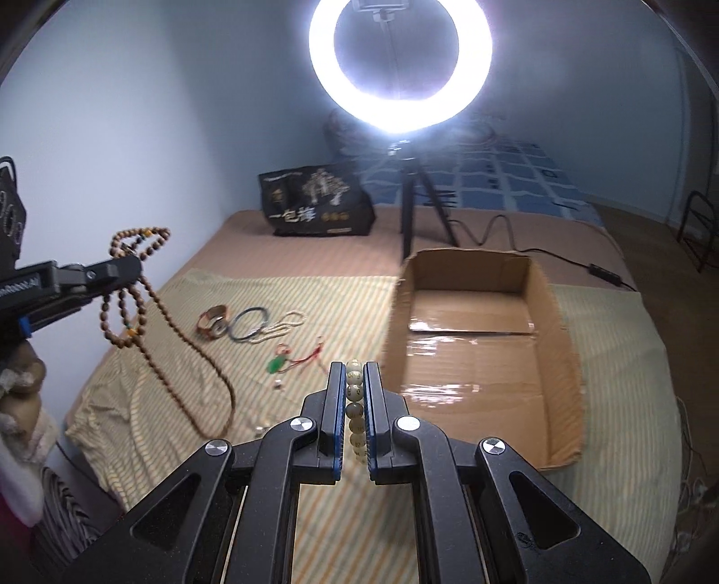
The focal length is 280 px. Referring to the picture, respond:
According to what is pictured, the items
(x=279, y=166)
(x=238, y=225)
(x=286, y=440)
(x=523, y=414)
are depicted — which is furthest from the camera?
(x=279, y=166)

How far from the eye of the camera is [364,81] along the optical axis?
0.996ft

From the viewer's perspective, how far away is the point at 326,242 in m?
0.545

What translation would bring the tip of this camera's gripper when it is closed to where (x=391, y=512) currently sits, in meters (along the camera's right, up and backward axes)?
(0.031, -0.147, -0.054)

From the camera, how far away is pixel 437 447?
6.5cm

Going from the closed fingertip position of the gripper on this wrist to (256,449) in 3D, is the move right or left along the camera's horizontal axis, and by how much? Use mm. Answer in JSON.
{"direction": "left", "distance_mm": 29}

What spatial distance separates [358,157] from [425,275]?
934 millimetres

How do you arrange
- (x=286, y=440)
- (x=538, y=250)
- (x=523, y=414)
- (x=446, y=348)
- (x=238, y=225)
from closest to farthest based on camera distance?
(x=286, y=440) → (x=523, y=414) → (x=446, y=348) → (x=538, y=250) → (x=238, y=225)

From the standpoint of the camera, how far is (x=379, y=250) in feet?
1.607

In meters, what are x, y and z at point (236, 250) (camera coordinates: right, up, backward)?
(-0.275, 0.113, -0.600)

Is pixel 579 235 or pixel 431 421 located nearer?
pixel 431 421

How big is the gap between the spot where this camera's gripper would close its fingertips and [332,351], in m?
0.208

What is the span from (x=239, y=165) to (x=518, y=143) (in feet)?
4.370

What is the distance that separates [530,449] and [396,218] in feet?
1.638

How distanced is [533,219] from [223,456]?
0.629 metres

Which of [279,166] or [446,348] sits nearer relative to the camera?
[446,348]

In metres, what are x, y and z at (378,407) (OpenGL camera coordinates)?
(0.008, -0.036, -0.085)

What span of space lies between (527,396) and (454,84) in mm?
356

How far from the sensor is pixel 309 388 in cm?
29.8

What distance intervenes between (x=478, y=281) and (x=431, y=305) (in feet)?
0.243

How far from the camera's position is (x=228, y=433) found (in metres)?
0.268

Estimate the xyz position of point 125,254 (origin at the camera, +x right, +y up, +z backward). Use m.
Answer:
(-0.138, 0.027, -0.123)

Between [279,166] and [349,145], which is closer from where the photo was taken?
[279,166]

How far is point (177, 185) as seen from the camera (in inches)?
21.81

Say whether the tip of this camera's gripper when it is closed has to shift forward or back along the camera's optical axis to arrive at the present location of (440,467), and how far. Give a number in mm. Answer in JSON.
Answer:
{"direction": "back", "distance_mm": 73}

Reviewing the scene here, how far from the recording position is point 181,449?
0.835 feet

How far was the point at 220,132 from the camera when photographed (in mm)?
628
